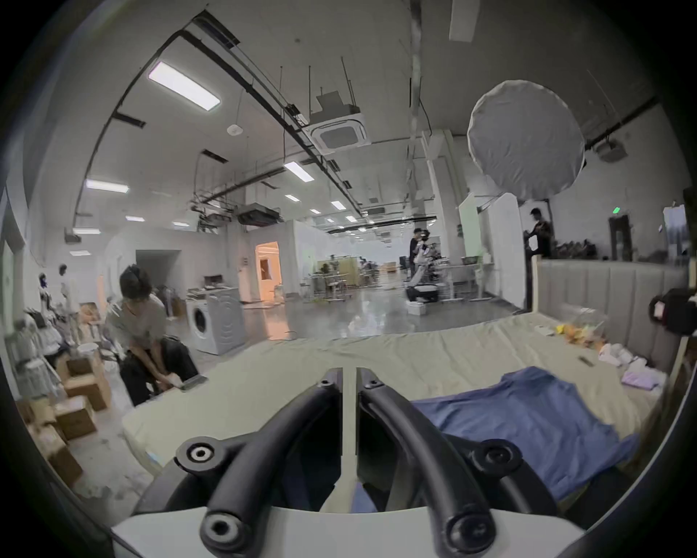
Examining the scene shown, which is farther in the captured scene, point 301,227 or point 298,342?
point 301,227

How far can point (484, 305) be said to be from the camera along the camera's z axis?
316.3 centimetres

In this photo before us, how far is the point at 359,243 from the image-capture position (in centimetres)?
756.9

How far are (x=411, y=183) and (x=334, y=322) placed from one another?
621.3 centimetres

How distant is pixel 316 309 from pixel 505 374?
15.378 feet

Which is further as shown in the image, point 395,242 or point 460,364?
point 395,242

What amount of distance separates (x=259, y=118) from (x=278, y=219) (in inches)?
151.45

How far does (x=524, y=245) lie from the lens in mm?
2168

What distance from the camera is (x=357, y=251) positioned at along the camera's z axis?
7708 mm

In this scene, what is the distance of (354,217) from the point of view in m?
7.76

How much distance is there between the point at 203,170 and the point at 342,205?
17.952 ft

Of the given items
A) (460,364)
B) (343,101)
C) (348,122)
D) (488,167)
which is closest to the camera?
(460,364)

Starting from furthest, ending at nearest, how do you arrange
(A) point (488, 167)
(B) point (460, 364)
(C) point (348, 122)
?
(C) point (348, 122)
(A) point (488, 167)
(B) point (460, 364)

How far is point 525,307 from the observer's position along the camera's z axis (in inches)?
88.90

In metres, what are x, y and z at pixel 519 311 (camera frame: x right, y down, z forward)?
(2.457, 0.461, 2.306)

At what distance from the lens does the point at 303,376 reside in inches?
32.17

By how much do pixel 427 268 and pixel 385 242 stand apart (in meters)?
3.30

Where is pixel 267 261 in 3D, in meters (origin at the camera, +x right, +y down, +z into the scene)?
(-3.096, -0.714, 7.417)

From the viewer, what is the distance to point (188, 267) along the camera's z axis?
18.421 ft

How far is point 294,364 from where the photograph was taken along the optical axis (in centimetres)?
94.9

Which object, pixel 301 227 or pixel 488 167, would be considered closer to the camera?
pixel 488 167

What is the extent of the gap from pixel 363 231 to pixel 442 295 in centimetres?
419.4

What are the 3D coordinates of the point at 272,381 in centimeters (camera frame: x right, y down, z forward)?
(-32.7, 43.8, 78.2)
